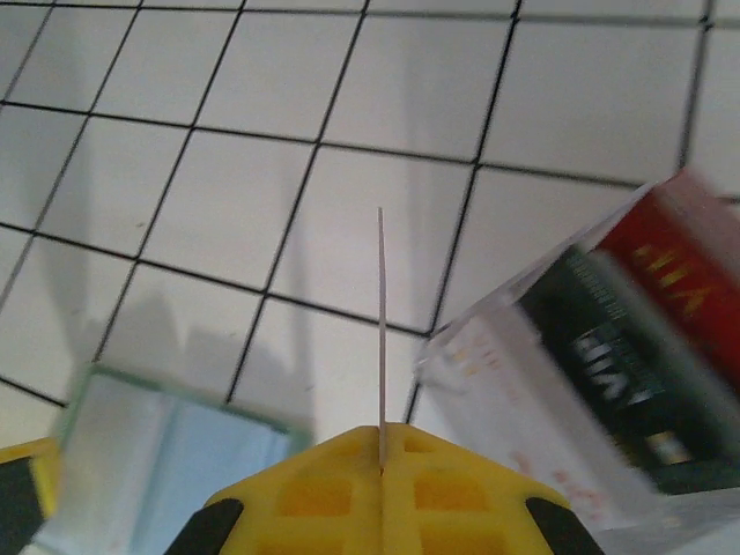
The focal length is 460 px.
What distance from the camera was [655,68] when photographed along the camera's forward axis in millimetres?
243

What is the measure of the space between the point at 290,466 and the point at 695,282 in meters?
0.141

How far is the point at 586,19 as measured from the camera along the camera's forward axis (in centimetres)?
26.2

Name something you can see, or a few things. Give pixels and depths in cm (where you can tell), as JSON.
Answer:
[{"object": "clear box", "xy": [555, 382]}, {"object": "holder", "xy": [174, 463], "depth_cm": 25.2}, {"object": "thin card", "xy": [382, 335]}]

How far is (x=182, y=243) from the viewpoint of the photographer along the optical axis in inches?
11.53

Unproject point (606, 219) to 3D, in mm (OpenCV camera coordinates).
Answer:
(88, -24, 169)

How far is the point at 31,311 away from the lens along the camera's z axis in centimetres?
31.0

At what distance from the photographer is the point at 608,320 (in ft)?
0.524

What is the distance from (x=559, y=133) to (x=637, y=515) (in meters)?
0.187

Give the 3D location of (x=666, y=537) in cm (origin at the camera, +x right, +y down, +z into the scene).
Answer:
(9.6, 8.2, 14.6)

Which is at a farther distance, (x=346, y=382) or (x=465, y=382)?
(x=346, y=382)

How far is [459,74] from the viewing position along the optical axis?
274 mm

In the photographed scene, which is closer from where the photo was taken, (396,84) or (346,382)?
(346,382)

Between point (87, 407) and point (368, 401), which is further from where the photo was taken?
point (87, 407)

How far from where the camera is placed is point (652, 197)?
14.8 centimetres

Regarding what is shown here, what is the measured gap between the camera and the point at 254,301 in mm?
267

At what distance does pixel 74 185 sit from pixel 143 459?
0.682ft

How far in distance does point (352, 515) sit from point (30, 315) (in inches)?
13.39
